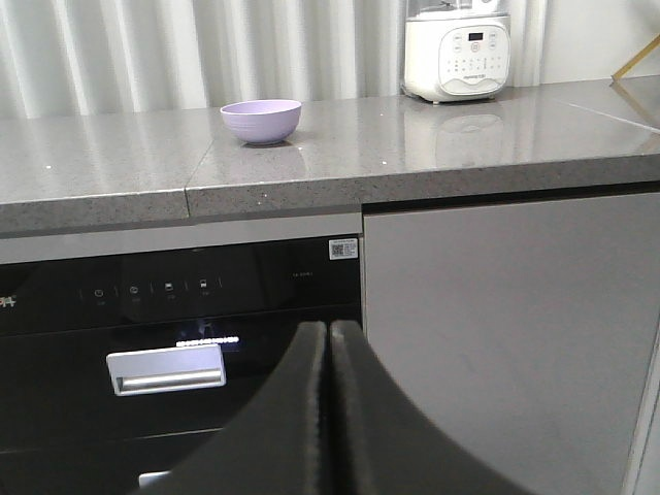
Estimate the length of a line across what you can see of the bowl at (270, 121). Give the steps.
Actual size ~ 11.8 cm
Edges: (224, 121), (298, 121)
Size in pixels = 298 - 224 = 74 px
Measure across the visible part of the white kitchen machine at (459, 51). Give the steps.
Actual size ~ 22.0 cm
Edges: (405, 51), (509, 51)
Size in pixels = 509 - 405 = 104 px
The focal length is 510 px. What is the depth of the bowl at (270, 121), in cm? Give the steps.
Depth = focal length * actual size / size in pixels = 510 * 11.8 / 74 = 81.3 cm
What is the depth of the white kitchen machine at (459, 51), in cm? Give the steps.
Depth = focal length * actual size / size in pixels = 510 * 22.0 / 104 = 107.9 cm
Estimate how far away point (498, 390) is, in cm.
84.1
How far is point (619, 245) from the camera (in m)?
0.748
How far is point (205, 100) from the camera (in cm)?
123.3
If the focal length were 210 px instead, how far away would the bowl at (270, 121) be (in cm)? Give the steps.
Depth = focal length * actual size / size in pixels = 210 * 11.8 / 74 = 33.5 cm
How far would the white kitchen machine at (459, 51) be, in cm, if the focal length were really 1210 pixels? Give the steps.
Depth = focal length * actual size / size in pixels = 1210 * 22.0 / 104 = 256.0 cm
